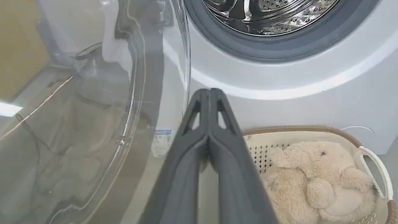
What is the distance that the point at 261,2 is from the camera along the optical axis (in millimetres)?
776

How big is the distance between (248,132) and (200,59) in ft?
0.66

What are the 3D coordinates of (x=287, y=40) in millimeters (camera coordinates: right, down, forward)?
(173, -139, 477)

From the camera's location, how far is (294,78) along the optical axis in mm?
507

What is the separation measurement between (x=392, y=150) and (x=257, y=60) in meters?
0.51

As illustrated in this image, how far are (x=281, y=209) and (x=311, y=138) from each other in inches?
6.73

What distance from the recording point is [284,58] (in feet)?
1.57

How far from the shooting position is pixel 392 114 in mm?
534

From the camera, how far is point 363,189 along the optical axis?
0.46m

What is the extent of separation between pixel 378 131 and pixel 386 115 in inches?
2.14

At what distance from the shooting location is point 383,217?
0.43m

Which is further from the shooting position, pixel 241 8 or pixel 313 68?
pixel 241 8

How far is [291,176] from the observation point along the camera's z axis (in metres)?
0.53

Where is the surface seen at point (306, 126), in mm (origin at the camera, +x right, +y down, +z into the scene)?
(246, 35, 574)

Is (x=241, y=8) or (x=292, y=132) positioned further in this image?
(x=241, y=8)

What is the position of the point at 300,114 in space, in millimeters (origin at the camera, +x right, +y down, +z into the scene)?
(223, 6, 556)

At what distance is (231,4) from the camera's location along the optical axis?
78.7cm

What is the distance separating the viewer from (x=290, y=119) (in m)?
0.57

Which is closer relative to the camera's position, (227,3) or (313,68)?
(313,68)

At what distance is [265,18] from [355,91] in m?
0.42

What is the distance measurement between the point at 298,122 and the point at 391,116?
0.21m
